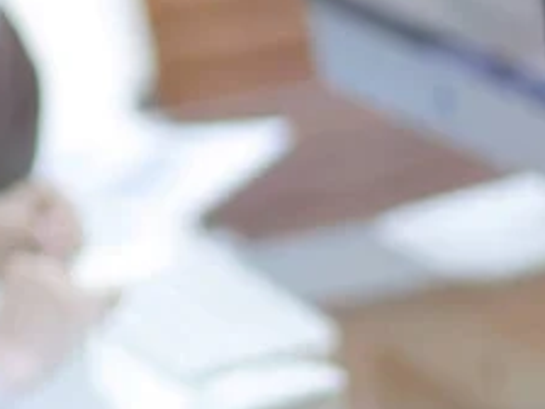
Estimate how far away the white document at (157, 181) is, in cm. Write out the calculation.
Opposite edges: (83, 231), (288, 122)
True span ≈ 19.7 cm
Apparent span = √((288 - 83)² + (231 - 122)²) = 232 px
Focal length ≈ 3710 px
Distance = focal length × true span / apparent span = 3710 × 19.7 / 232 = 315.0 cm
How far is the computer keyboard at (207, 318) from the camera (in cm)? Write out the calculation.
Opposite edges: (181, 248), (330, 354)
True span ≈ 13.7 cm
Apparent span = √((330 - 181)² + (354 - 248)²) = 183 px
Distance = focal length × true span / apparent span = 3710 × 13.7 / 183 = 277.7 cm
